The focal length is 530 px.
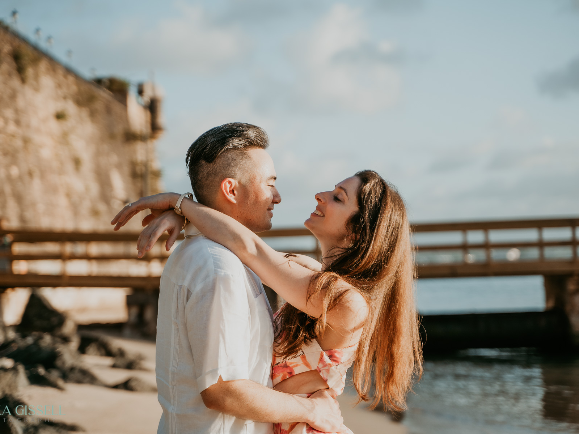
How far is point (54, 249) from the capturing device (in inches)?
617

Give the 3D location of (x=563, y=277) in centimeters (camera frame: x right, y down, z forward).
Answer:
(498, 110, 973)

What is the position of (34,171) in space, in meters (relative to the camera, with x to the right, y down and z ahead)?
(-7.48, -1.32, 15.62)

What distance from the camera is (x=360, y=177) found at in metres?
2.30

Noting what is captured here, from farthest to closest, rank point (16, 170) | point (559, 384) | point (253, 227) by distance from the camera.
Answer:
point (16, 170) → point (559, 384) → point (253, 227)

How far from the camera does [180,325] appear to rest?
162cm

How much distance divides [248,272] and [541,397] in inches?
251

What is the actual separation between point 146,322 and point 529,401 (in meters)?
6.42

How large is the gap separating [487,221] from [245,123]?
8660 millimetres

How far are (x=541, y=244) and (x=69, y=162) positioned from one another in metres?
14.7

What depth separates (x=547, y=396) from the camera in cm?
685

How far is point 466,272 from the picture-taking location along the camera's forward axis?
935 centimetres

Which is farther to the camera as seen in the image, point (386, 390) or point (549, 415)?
point (549, 415)

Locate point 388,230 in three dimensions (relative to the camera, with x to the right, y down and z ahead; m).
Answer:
(0.40, 0.05, 2.14)

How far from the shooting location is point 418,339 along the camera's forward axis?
2.52 metres

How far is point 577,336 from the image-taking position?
9390 mm

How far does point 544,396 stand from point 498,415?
1126mm

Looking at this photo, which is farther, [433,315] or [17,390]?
[433,315]

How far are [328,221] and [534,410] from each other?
17.2 feet

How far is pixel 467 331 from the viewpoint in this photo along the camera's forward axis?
9.62 metres

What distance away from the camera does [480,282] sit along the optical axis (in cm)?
4290

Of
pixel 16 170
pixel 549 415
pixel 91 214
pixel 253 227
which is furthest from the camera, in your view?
pixel 91 214

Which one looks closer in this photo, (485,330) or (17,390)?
(17,390)
